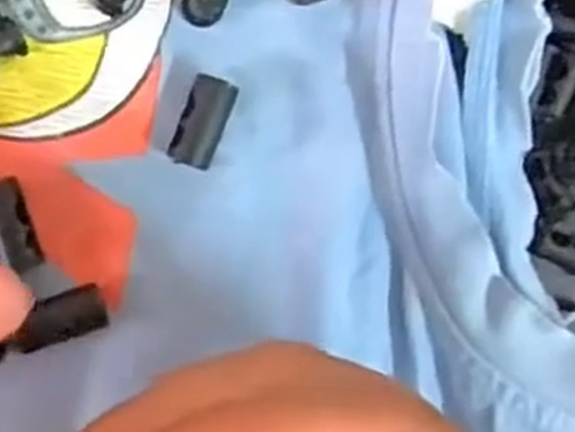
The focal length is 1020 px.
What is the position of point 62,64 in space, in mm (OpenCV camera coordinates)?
(-44, -30, 197)

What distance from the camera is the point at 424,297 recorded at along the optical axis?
0.210 metres

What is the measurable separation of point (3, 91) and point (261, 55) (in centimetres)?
5.2

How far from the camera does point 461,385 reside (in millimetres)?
212

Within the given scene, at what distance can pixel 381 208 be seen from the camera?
0.212 metres

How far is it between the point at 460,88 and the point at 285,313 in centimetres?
5.6

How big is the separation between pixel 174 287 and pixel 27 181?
3.5cm

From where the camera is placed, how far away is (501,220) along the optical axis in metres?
0.209

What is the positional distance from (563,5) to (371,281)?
0.224 ft

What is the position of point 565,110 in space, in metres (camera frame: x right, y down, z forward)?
(0.057, -0.022, 0.215)

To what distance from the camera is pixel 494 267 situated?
0.681 ft

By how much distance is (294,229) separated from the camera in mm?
206

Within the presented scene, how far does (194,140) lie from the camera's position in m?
0.198

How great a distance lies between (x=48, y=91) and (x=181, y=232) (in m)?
0.038

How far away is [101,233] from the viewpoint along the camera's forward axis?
0.655 ft

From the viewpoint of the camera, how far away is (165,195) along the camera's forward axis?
7.94 inches

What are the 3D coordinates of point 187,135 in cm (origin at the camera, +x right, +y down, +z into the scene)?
(-1.9, -1.6, 19.8)

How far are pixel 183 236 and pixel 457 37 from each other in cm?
6.7
